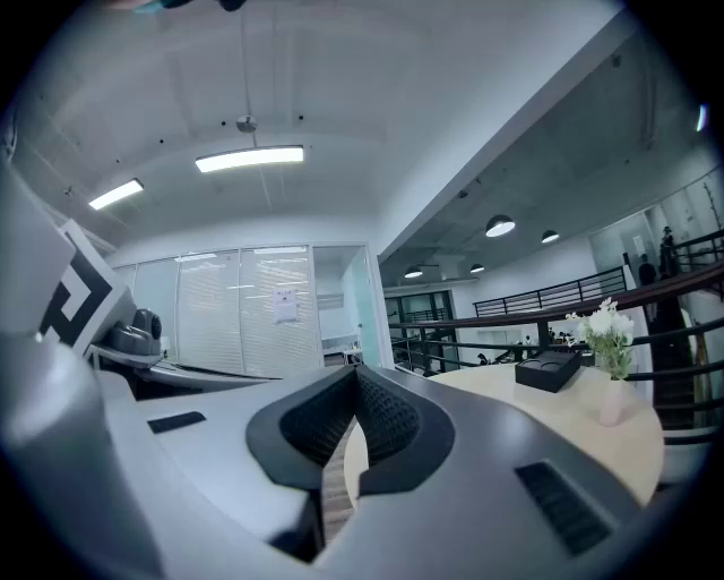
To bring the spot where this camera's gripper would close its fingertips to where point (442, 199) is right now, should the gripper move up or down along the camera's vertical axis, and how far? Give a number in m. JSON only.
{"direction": "up", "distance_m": 0.873}

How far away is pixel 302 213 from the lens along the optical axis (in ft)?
8.573

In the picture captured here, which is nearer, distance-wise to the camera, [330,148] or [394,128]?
[394,128]

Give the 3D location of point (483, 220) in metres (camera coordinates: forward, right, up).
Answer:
(4.115, 3.619, 1.857)

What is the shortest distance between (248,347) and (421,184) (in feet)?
9.625

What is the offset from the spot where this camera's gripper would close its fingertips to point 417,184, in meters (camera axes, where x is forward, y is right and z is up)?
(1.523, 0.650, 1.135)

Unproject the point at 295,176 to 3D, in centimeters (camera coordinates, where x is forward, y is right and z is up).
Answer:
(250.7, -104.9, 182.8)

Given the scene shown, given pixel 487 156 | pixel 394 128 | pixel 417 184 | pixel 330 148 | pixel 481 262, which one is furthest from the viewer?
pixel 481 262

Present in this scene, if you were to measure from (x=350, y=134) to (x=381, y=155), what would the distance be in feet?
2.012

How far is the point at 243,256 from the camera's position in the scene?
2.251 meters

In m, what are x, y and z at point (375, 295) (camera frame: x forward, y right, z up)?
(2.653, 0.263, -0.162)

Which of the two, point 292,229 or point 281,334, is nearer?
point 281,334

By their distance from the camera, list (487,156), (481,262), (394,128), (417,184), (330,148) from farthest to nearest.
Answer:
(481,262) > (330,148) > (394,128) > (417,184) > (487,156)

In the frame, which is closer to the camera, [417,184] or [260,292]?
[417,184]

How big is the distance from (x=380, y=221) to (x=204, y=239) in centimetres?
288.2

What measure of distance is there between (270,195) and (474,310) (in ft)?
26.745

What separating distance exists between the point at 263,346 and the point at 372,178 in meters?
3.194

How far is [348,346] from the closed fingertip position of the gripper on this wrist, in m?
4.316

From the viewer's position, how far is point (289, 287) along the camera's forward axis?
235.0 centimetres

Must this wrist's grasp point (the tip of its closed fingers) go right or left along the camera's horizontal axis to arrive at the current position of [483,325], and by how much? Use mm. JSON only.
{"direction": "right", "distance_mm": 970}

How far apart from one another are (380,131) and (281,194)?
1.855 metres

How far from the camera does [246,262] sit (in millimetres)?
2247

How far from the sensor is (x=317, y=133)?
183.8 cm

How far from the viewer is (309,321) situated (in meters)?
2.337

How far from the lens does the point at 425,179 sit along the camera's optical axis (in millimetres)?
1491

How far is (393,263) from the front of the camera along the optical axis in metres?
5.632

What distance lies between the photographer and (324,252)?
2.865m
